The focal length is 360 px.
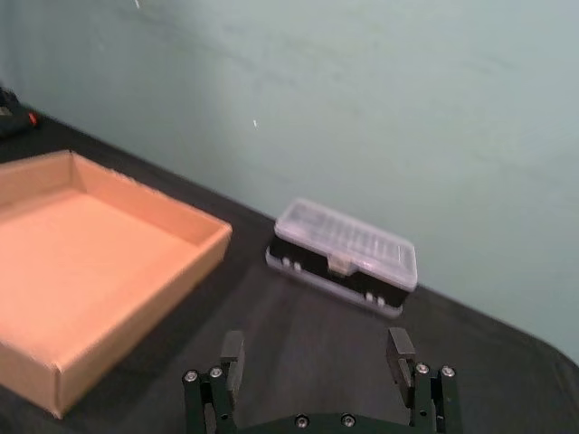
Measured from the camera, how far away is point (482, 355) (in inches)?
14.61

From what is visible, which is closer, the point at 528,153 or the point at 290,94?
the point at 528,153

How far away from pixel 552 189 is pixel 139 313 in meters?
0.646

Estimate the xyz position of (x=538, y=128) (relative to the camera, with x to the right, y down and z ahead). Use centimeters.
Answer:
(39.6, -14.2, 56.0)

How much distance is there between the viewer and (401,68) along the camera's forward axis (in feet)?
1.966

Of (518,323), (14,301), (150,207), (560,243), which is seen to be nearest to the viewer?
(14,301)

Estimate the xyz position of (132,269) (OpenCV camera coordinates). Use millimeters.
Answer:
(-138, 46, 314)

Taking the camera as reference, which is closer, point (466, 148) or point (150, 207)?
point (150, 207)

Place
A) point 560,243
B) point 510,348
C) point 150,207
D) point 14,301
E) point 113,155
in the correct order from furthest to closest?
point 560,243, point 113,155, point 510,348, point 150,207, point 14,301

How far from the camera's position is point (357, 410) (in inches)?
10.48

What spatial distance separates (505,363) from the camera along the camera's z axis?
0.373 meters

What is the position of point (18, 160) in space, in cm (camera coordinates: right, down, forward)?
(-31.4, -6.7, 41.0)

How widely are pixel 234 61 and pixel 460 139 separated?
44.2 centimetres

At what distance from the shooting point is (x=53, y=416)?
196 mm

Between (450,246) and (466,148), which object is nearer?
(466,148)

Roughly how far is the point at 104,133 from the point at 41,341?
2.452 ft

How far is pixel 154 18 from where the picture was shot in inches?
28.22

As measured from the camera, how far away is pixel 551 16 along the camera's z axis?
51.1cm

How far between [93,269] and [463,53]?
598mm

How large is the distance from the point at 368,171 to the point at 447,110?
0.168m

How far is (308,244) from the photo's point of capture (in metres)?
0.365

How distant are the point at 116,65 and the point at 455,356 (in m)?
0.845

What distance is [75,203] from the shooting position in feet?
1.213
